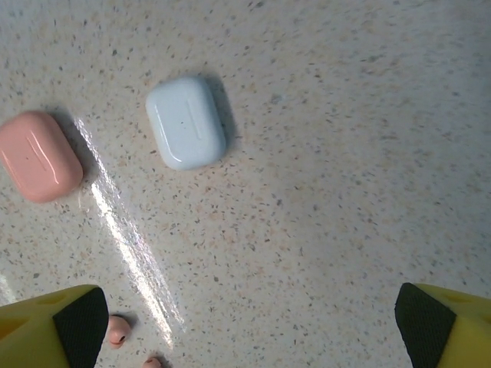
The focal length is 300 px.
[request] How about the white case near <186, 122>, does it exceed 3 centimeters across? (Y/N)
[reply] Y
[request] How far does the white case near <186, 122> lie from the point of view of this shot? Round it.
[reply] ~19 centimeters
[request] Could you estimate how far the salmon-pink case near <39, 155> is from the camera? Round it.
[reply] ~19 centimeters
